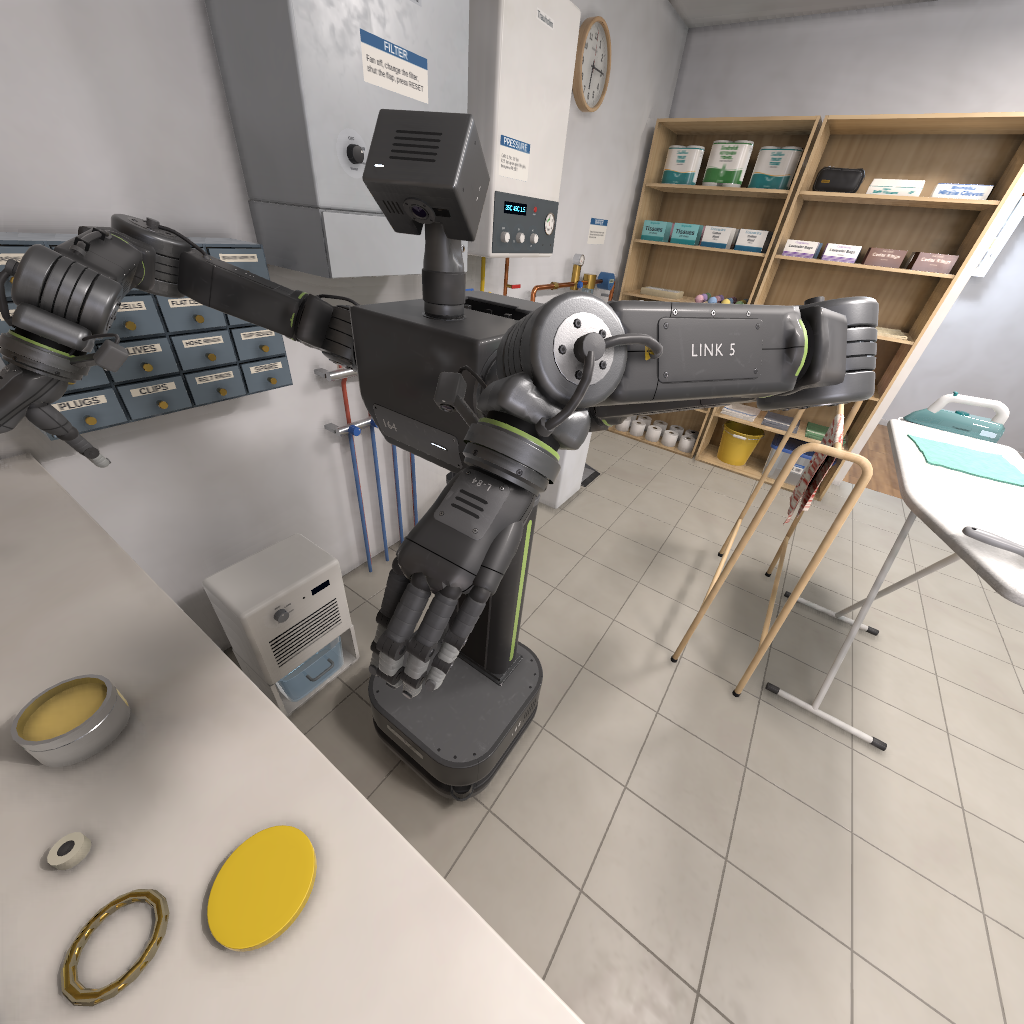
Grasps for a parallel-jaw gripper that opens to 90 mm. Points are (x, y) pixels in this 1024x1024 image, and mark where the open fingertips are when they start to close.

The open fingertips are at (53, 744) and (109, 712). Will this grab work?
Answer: No

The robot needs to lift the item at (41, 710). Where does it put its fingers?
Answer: [[29, 762], [129, 694]]

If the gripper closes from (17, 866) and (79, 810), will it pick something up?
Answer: No

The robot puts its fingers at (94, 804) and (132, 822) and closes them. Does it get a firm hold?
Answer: No

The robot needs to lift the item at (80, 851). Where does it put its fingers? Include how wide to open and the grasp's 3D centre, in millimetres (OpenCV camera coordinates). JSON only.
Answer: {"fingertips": [[42, 884], [102, 825]], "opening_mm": 47, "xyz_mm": [-407, 317, 387]}

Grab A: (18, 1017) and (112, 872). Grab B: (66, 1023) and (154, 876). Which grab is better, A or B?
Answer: B

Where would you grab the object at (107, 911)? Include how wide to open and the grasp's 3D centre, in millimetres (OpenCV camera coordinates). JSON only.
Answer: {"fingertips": [[78, 1021], [153, 878]], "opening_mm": 83, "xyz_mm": [-325, 358, 345]}

